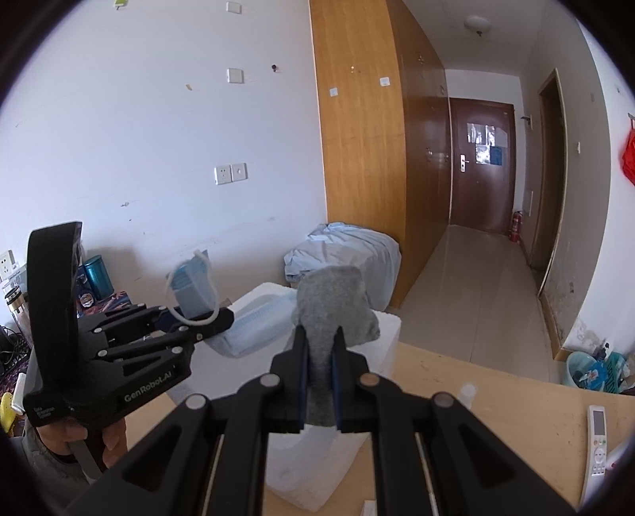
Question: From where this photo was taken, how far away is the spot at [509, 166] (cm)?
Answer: About 244.6 cm

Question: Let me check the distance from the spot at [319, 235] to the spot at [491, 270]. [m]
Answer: About 1.825 m

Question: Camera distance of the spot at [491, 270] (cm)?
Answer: About 203.2 cm

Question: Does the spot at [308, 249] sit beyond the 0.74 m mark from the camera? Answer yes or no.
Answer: Yes

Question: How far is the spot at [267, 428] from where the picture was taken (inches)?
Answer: About 2.6 in

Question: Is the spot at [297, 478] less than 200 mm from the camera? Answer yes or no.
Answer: Yes

